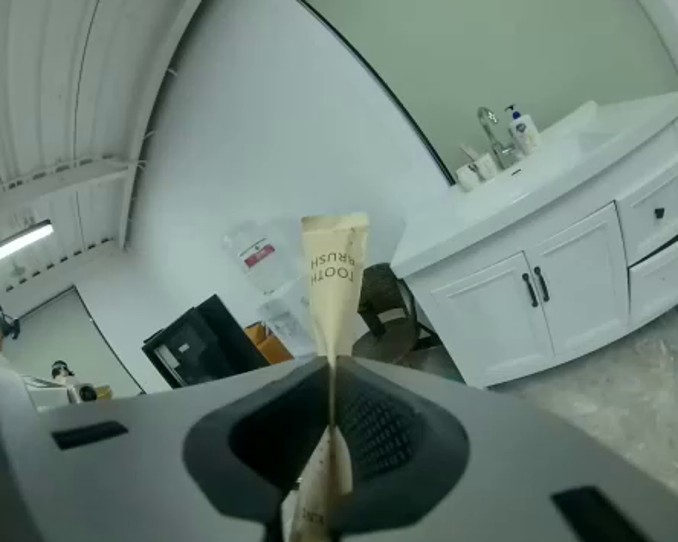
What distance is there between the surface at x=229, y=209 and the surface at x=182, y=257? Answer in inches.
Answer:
Around 45.5 in.
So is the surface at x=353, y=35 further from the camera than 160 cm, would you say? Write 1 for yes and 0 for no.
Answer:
0
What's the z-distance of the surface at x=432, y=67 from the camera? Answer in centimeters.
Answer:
Around 78.4 cm.
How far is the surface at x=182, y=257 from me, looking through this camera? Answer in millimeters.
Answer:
Around 2229 mm.
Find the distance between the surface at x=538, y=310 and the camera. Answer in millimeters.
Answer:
Around 567 mm.
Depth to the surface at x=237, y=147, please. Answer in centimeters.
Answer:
Around 127.4 cm.
